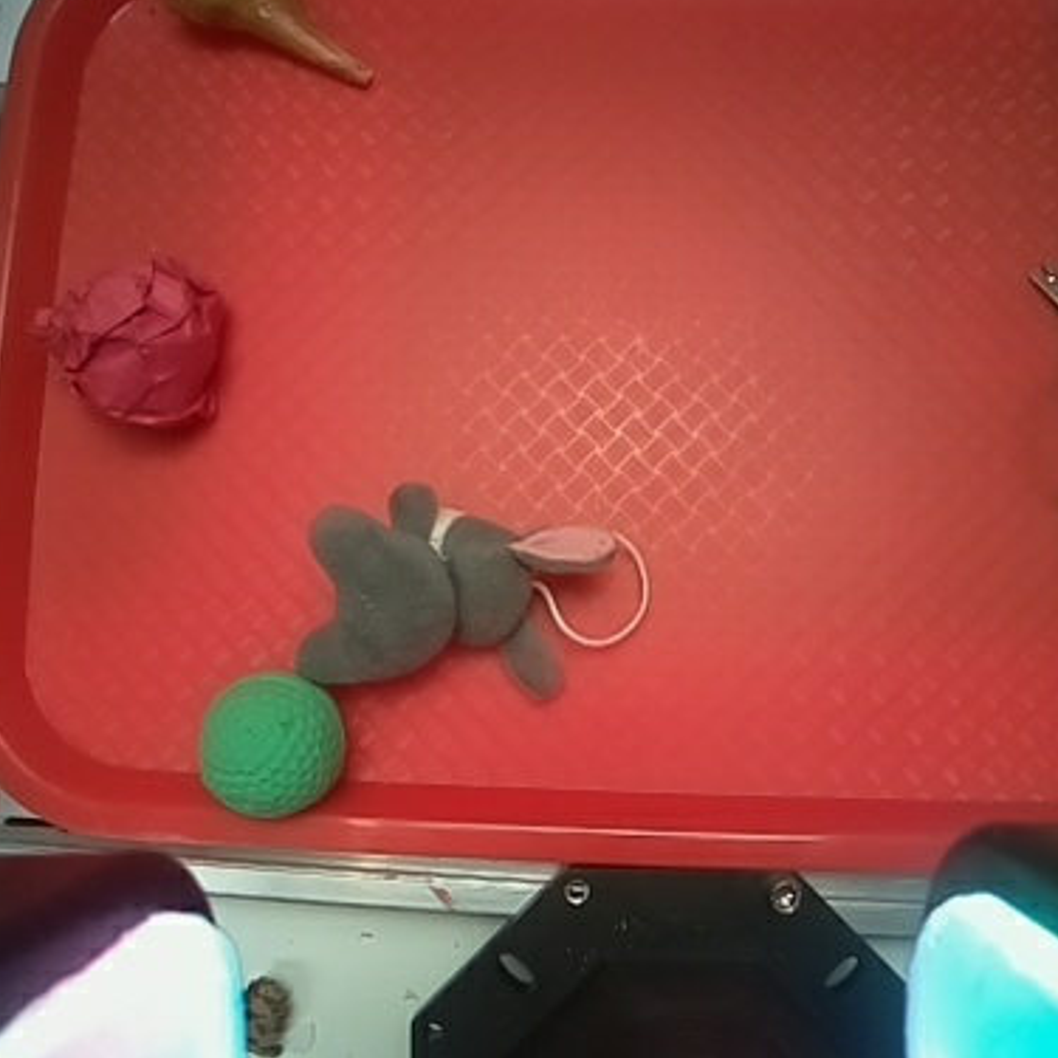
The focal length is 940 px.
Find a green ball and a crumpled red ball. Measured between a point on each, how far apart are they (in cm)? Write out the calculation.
Green ball: pixel (272, 749), depth ≈ 25.8 cm
Crumpled red ball: pixel (139, 348), depth ≈ 27.0 cm
Difference across the image ≈ 12.3 cm
Depth difference = 27.0 - 25.8 = 1.2 cm
Distance = √(difference across the image² + depth difference²) = √(12.3² + 1.2²) = 12.4 cm
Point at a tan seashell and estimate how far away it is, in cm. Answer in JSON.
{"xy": [252, 4], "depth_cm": 29.1}
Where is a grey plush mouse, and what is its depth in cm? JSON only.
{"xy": [433, 596], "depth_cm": 27.2}
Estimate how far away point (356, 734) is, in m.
0.28
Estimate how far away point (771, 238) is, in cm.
29.4
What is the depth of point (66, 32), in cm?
29.9
